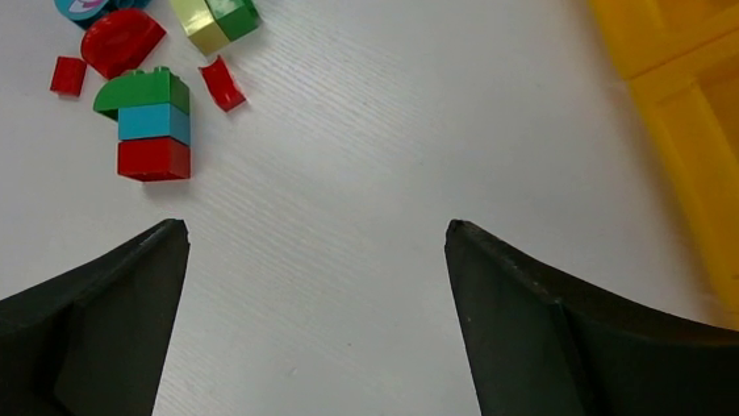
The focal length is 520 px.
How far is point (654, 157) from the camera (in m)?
0.28
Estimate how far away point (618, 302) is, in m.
0.09
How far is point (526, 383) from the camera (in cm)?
8.9
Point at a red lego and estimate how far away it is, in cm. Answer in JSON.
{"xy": [143, 159], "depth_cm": 28.9}
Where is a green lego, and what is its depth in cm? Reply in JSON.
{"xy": [229, 1], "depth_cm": 29.8}
